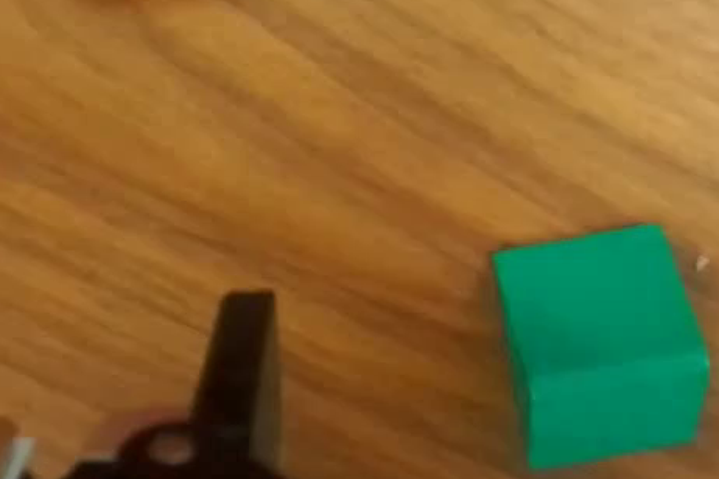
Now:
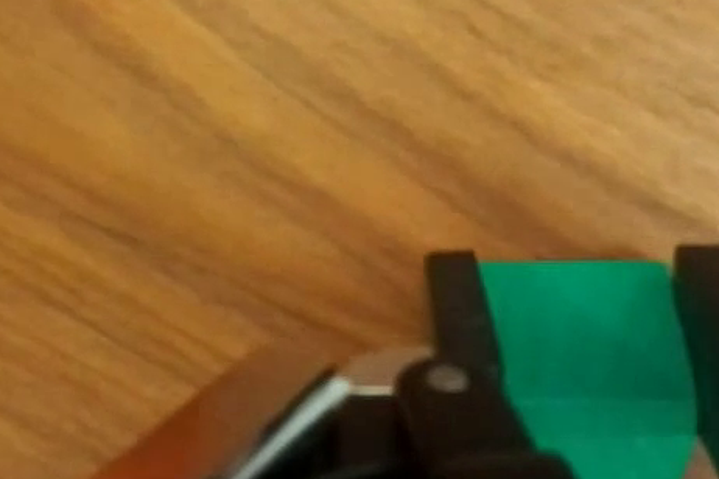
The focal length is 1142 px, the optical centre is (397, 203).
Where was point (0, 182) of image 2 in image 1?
[104, 203]
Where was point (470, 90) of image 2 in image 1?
[541, 89]
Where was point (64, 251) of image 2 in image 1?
[169, 263]
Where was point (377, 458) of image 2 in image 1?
on the gripper
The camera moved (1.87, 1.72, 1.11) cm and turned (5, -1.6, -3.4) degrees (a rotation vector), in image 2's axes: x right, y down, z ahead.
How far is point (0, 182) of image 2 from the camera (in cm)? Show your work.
Match in image 1: (104, 203)
Lens distortion: small
With the camera's turn undone = (104, 203) rotated by (-5, 1.6, 3.4) degrees = (134, 286)
Disparity in x = 134 - 0 = 134 px
Pixels from centre = 134 - 397 = -263 px
Depth = (focal length * move right - pixels from centre * move ahead) / disparity = (1142 * 1.87 - (-263) * 1.11) / 134 = (2135.54 - (-291.93)) / 134 = 2427.47 / 134 = 18.1 cm
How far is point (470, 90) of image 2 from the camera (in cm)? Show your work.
Match in image 1: (541, 89)
Lens distortion: small
With the camera's turn undone = (541, 89) rotated by (-5, 1.6, 3.4) degrees = (576, 198)
Disparity in y = 198 - 90 = 108 px
Pixels from centre = 198 - 203 = -5 px
Depth = (focal length * move down - pixels from centre * move ahead) / disparity = (1142 * 1.72 - (-5) * 1.11) / 108 = (1964.24 - (-5.55)) / 108 = 1969.79 / 108 = 18.2 cm
